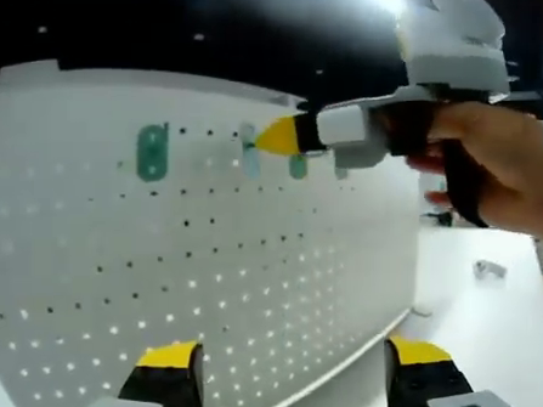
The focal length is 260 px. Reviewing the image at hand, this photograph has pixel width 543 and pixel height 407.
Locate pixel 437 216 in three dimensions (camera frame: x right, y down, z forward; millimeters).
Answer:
(1423, 92, 1884)

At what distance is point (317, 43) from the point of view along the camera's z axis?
2404 mm

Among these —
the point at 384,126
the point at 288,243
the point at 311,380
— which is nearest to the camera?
the point at 384,126

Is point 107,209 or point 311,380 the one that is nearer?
point 107,209

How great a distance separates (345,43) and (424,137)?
9.743ft

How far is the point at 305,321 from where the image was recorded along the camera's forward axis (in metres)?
0.29

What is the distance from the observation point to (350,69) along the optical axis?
290.7 centimetres

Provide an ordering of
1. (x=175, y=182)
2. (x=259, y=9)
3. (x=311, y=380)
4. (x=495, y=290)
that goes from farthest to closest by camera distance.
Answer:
1. (x=259, y=9)
2. (x=495, y=290)
3. (x=311, y=380)
4. (x=175, y=182)

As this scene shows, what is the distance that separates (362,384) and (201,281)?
11.19 inches

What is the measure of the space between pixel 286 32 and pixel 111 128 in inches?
105.06

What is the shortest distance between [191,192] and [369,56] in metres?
3.25

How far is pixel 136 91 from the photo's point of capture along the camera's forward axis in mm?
178

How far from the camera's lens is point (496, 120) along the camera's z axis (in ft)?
0.29

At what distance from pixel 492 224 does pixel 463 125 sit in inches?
2.48

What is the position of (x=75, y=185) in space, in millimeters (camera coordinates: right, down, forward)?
(-146, -17, 151)

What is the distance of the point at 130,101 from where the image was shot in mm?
176

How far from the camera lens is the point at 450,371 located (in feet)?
0.20

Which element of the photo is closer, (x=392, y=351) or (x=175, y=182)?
(x=392, y=351)

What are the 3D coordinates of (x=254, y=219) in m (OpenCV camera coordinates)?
(-0.017, 0.015, 0.249)

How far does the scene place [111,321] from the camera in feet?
0.53

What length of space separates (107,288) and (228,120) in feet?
0.59

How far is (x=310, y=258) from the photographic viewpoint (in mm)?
295
